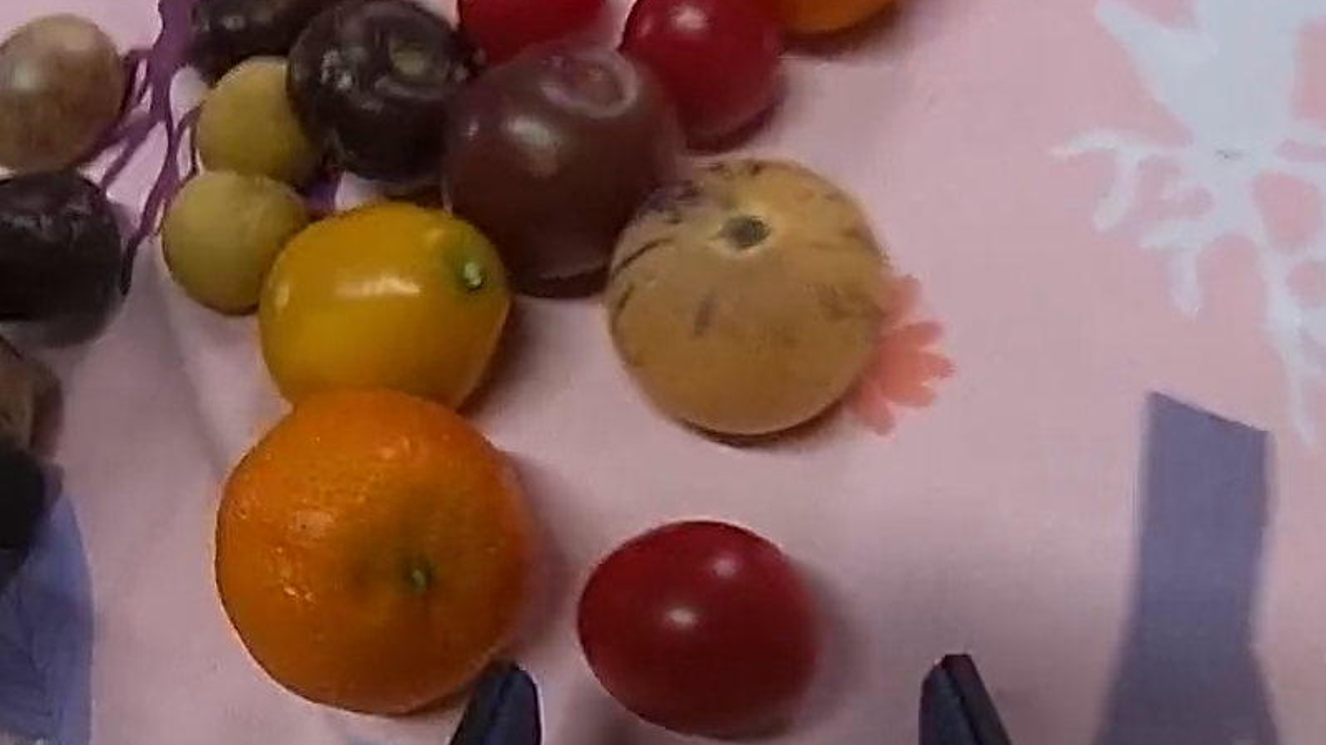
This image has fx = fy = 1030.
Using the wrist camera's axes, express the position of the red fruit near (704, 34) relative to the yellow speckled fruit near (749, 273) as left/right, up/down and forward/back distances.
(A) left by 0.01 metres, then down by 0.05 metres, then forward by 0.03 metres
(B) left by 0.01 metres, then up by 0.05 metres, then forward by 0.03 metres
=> B
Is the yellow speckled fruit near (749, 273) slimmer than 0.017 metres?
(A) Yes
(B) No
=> B
